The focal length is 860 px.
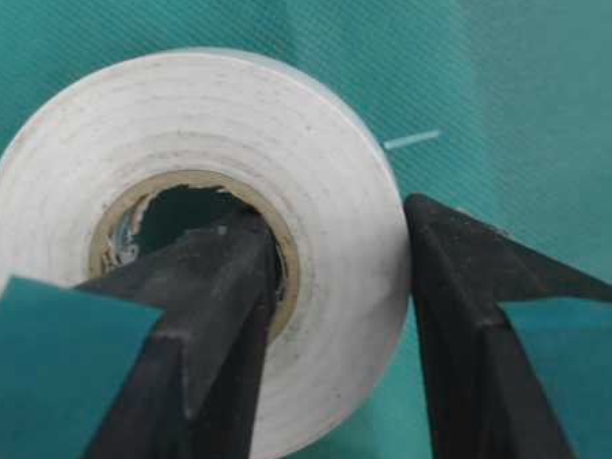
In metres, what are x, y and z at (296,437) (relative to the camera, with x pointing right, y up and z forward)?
(-0.002, -0.038, 0.158)

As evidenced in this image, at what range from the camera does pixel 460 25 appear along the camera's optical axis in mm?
182

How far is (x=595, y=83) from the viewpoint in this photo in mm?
187

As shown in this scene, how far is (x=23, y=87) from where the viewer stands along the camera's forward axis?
18.7 cm

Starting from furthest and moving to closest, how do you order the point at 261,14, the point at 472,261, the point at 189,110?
the point at 261,14 → the point at 189,110 → the point at 472,261

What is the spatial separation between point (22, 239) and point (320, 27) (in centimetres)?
7.6

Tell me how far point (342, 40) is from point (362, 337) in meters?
0.07

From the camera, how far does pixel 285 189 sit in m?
0.14

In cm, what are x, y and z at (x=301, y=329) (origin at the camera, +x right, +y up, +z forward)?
(-0.1, -1.7, 15.2)

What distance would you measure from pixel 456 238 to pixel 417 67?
2.83 inches

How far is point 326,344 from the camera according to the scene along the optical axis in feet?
0.50

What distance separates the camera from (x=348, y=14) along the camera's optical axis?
18.1 cm

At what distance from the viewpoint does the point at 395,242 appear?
0.14 m

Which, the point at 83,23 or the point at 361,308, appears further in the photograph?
the point at 83,23

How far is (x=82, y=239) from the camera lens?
5.79 inches

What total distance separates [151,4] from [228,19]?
0.66 inches

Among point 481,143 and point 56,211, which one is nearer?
point 56,211
